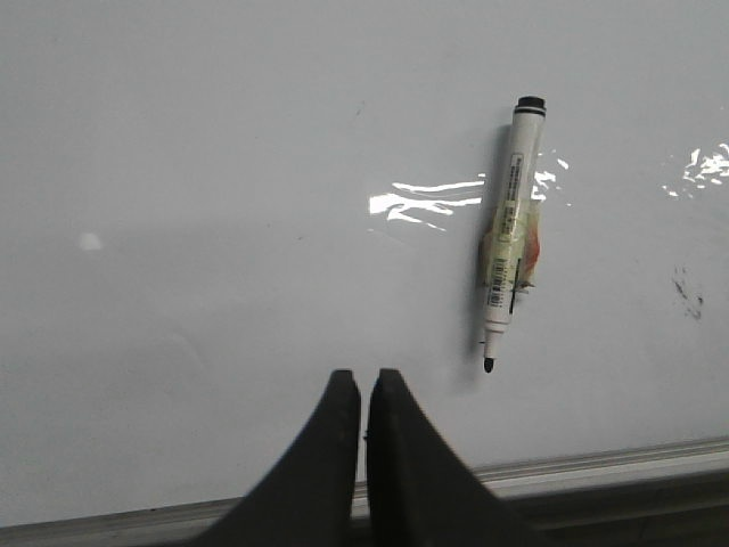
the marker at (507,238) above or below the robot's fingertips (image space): above
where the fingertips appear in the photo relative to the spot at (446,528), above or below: above
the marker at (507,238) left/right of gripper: right
